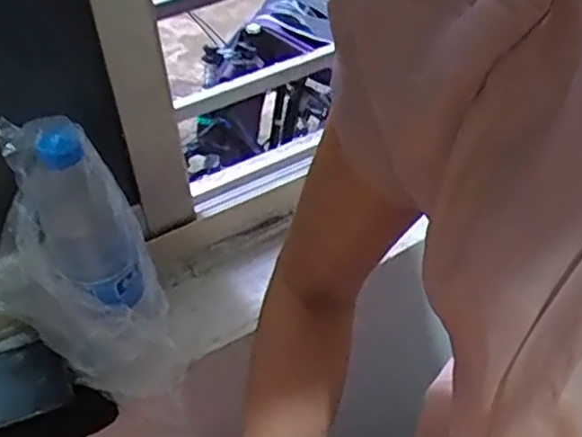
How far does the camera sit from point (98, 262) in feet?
1.740

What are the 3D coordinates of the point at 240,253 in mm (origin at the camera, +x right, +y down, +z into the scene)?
(-52, 36, 693)

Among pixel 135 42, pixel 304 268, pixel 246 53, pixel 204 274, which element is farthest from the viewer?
pixel 246 53

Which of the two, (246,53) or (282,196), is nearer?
(282,196)

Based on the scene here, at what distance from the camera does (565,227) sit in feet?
0.728

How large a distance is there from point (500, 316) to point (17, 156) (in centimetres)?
37.0

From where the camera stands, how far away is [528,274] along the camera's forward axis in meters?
0.232

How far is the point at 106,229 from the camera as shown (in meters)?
0.518

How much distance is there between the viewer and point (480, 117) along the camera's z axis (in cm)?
24.8

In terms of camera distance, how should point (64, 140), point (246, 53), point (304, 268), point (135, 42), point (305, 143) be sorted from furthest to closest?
1. point (246, 53)
2. point (305, 143)
3. point (135, 42)
4. point (64, 140)
5. point (304, 268)

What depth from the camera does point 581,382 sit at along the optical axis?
0.696ft

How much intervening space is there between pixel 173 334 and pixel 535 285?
0.434 metres

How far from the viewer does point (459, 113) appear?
0.253 metres

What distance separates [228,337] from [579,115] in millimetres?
448

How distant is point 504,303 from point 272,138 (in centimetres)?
185.4

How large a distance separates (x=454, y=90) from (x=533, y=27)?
3.6cm

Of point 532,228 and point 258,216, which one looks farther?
point 258,216

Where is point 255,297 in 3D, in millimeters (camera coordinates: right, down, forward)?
(-34, 76, 653)

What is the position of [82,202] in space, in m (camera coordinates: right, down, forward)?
(-0.158, -0.012, 0.507)

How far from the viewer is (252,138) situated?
1.977m

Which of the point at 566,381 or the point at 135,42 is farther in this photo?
the point at 135,42

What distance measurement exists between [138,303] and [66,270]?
71 millimetres

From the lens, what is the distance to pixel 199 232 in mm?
664
